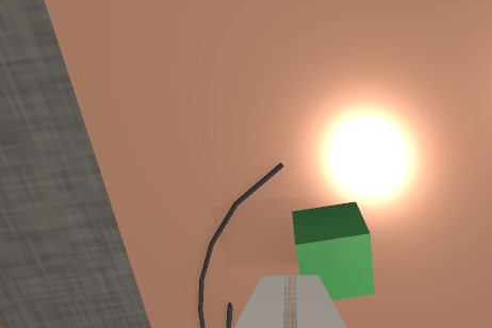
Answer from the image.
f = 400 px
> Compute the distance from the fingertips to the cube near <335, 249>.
0.104 m
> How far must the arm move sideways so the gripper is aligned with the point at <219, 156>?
left 0.040 m
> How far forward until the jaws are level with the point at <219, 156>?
0.129 m
